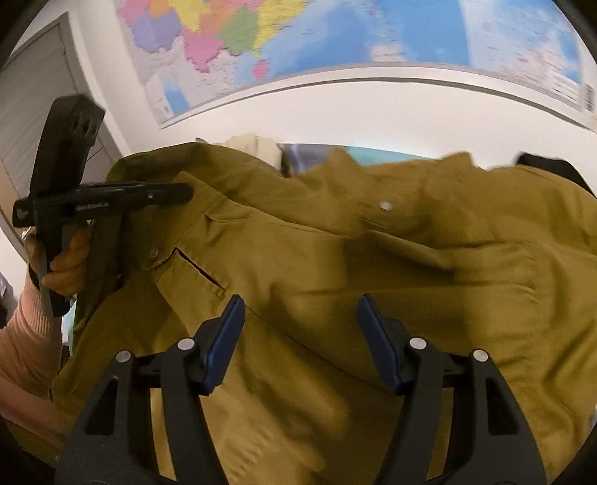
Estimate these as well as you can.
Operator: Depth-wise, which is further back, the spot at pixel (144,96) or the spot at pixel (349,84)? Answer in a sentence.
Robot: It's the spot at pixel (144,96).
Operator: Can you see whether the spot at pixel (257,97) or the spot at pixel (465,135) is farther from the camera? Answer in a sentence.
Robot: It would be the spot at pixel (257,97).
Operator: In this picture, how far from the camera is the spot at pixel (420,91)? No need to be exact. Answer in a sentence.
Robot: The camera is 18 cm from the spot at pixel (420,91).
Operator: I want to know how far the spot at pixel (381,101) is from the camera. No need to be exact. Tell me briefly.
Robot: Around 22 cm.
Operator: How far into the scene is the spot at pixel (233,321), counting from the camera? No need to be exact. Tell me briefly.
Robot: 10 cm.
